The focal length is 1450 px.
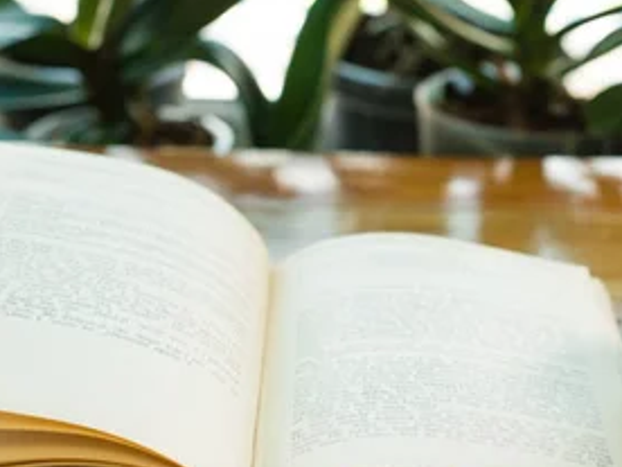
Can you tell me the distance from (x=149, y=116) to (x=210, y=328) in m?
0.72

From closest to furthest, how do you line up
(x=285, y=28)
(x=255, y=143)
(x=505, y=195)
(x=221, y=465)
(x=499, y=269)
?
(x=221, y=465), (x=499, y=269), (x=505, y=195), (x=255, y=143), (x=285, y=28)

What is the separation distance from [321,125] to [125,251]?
0.64 metres

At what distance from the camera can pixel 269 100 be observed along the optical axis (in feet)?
4.67

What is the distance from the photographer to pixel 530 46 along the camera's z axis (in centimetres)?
128

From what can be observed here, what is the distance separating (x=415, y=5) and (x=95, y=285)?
2.03ft

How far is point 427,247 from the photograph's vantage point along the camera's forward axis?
870 millimetres

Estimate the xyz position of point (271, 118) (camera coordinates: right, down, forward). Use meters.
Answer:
(-0.04, -0.11, 1.34)

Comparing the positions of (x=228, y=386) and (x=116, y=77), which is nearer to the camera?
(x=228, y=386)

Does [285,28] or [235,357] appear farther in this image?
[285,28]

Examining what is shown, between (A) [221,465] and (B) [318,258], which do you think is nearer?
(A) [221,465]

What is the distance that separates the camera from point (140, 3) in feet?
4.45

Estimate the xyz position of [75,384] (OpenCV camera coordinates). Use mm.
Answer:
(-102, 65, 643)

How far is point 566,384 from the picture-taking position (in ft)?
2.43

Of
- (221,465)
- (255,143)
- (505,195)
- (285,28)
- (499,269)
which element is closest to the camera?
(221,465)

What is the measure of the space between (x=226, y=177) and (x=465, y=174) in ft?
0.62

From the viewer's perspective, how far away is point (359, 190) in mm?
1105

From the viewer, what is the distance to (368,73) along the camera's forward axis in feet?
5.01

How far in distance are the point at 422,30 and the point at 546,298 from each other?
0.58 metres

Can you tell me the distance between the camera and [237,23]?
199cm

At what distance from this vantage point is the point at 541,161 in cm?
118

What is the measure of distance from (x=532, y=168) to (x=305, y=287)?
385 millimetres

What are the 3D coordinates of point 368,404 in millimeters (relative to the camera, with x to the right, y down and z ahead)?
(27, 80, 685)
